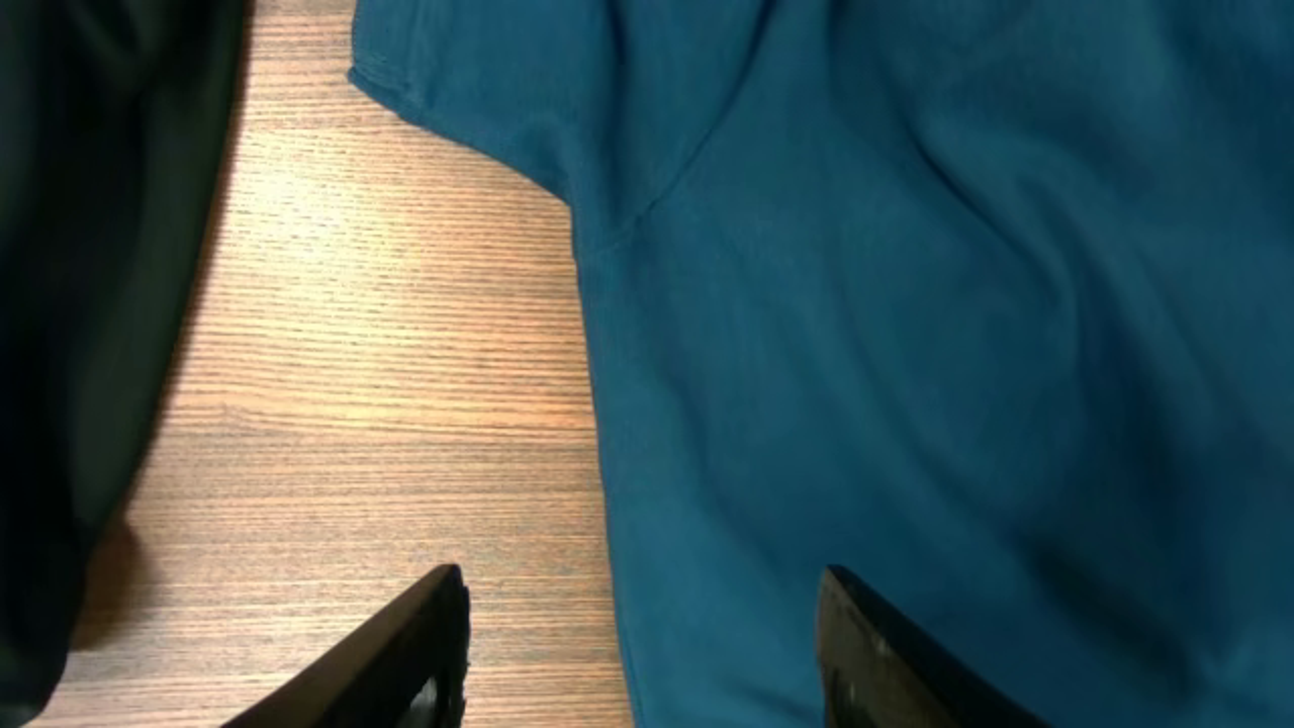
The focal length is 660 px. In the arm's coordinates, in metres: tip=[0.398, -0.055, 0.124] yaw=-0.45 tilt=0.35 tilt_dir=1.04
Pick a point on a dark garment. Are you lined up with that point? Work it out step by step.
Dark garment: at (933, 209)
Going straight down, the gripper lands at: (635, 421)
Offset right in the image ≈ 0.100 m
Offset up in the image ≈ 0.073 m
Image right, in the arm's axes = (cos(yaw), sin(yaw)) = (cos(-0.45), sin(-0.45)) = (0.900, -0.435)
Image up, in the arm's axes = (-sin(yaw), cos(yaw)) = (0.435, 0.900)
Move = offset right × image right + offset up × image up = 0.100 × (0.900, -0.435) + 0.073 × (0.435, 0.900) = (0.122, 0.022) m
New position = tip + move = (0.398, -0.055) + (0.122, 0.022) = (0.520, -0.033) m
Length of the move = √(0.122² + 0.022²) = 0.124 m
Lined up (within 0.02 m)? 0.124 ≥ 0.02, so no
